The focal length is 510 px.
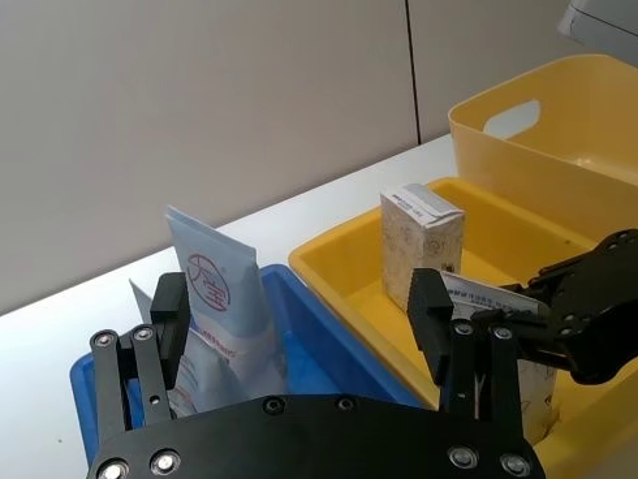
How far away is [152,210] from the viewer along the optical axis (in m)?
0.549

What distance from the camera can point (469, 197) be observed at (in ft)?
1.516

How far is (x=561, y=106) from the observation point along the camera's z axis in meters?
0.552

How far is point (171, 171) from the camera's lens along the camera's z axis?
1.779 feet

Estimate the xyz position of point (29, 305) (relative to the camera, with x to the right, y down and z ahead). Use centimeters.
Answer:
(-29.9, 6.8, 50.9)

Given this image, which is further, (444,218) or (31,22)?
(31,22)

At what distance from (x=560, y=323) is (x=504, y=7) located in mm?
560

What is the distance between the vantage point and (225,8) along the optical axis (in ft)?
1.619

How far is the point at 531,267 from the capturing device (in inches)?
16.79

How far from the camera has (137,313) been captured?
1.587ft

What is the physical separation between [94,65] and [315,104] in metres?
0.247

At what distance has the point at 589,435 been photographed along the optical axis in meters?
0.271

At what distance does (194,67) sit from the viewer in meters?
0.504

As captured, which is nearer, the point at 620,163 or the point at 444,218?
the point at 444,218

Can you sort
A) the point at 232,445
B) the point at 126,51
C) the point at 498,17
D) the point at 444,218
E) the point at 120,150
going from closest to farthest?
1. the point at 232,445
2. the point at 444,218
3. the point at 126,51
4. the point at 120,150
5. the point at 498,17

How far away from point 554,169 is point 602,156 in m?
0.228

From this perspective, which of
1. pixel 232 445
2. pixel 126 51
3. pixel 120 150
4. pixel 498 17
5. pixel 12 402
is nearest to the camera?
pixel 232 445

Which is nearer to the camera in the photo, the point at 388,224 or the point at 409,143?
the point at 388,224

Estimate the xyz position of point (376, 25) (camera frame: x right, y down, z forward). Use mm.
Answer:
(66, -244, 583)

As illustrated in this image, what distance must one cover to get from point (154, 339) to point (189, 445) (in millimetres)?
48

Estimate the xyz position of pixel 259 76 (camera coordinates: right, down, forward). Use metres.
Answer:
(-0.064, -0.176, 0.544)

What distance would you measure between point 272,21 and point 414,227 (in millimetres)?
284

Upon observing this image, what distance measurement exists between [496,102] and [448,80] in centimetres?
16.1
